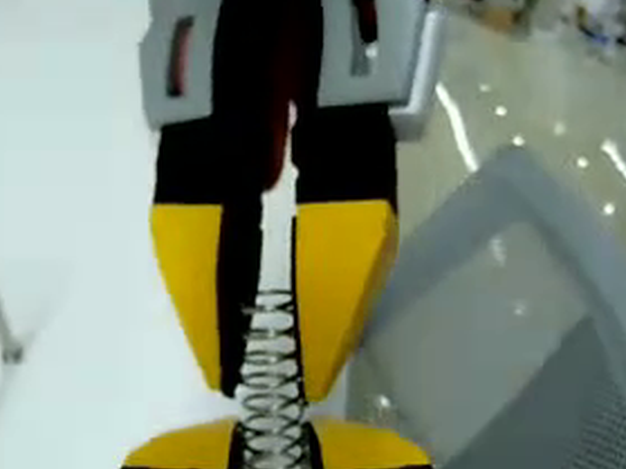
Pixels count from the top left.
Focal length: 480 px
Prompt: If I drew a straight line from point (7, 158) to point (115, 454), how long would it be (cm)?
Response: Around 30.9 centimeters.

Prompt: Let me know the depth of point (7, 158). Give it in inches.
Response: Roughly 15.0 inches from the viewpoint.

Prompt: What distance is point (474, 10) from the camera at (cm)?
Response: 477.3 centimeters from the camera.

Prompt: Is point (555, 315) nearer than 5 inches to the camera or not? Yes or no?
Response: No.

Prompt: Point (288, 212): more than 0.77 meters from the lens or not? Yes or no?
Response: No.

